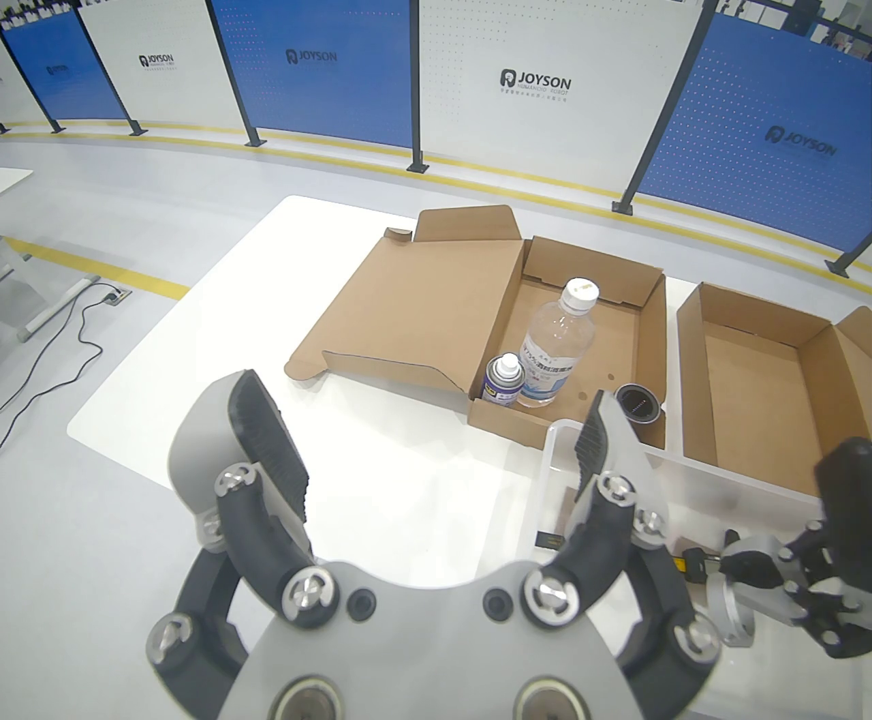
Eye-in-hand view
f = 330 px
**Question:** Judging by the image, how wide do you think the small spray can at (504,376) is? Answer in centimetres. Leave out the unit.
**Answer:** 4.1

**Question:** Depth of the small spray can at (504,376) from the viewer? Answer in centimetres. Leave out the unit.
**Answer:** 33.9

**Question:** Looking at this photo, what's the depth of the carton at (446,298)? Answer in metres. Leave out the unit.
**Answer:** 0.476

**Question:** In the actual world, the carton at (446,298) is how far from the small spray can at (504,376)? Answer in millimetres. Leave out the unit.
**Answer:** 183

